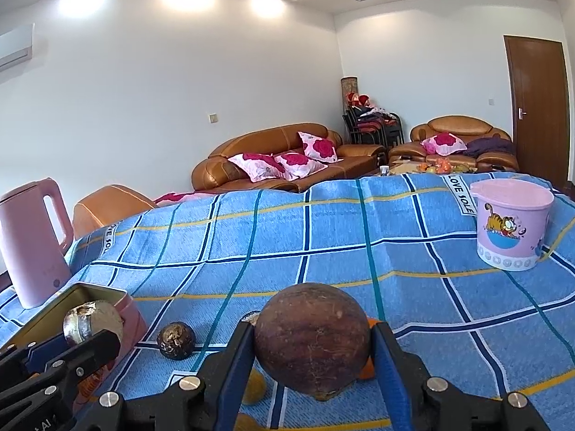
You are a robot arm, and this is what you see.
Question: After a vertical flip of this frame, where would the pink cartoon bucket @ <511, 208> appear: left or right?
Answer: right

Question: If the photo were mistakenly rotated 180 degrees and then flipped top-to-bottom, which side of centre would the pink cartoon bucket @ <511, 208> be on, right or left?
Answer: left

